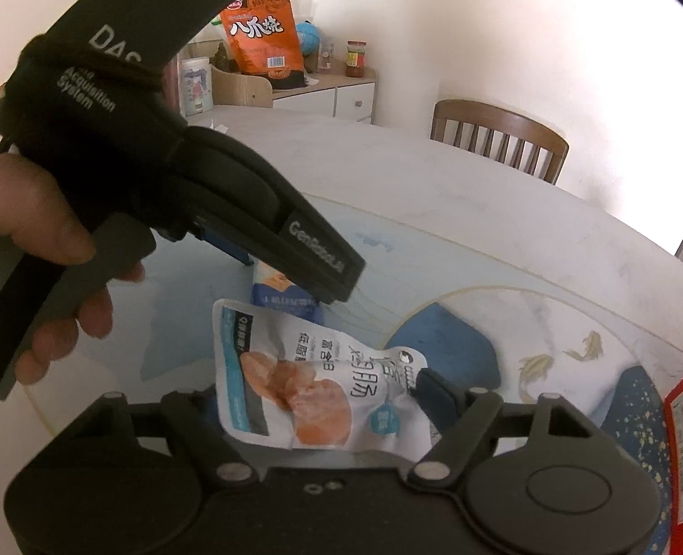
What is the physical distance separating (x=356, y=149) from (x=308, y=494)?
45.1cm

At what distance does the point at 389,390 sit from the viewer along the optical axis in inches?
5.26

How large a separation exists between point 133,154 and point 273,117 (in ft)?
1.876

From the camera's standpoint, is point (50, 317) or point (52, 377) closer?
point (50, 317)

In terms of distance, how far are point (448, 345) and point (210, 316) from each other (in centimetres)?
14.6

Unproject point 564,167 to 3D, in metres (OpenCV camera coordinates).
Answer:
(0.762, -0.387, 0.920)

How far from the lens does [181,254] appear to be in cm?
23.8

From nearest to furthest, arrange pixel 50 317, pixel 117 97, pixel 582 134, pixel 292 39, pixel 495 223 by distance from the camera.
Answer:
pixel 117 97 < pixel 50 317 < pixel 495 223 < pixel 292 39 < pixel 582 134

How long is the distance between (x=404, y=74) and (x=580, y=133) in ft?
2.102

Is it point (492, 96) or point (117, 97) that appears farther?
point (492, 96)

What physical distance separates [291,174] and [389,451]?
31.1 cm

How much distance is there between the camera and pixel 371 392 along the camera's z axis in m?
0.132

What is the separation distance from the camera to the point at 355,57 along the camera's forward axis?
98.1cm

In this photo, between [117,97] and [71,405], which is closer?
[117,97]

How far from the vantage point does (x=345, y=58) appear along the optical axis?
3.397 ft

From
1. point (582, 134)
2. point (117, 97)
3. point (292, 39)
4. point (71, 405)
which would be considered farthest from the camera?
point (582, 134)

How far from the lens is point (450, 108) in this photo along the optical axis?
909 millimetres

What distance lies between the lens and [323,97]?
81.3 centimetres

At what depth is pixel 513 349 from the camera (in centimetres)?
19.4

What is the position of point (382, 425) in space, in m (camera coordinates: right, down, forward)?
(0.017, 0.060, 0.127)

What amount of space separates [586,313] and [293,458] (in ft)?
0.832

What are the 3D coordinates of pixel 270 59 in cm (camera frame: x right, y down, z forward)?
(-15.5, -49.2, 62.7)

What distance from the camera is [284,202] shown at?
95mm
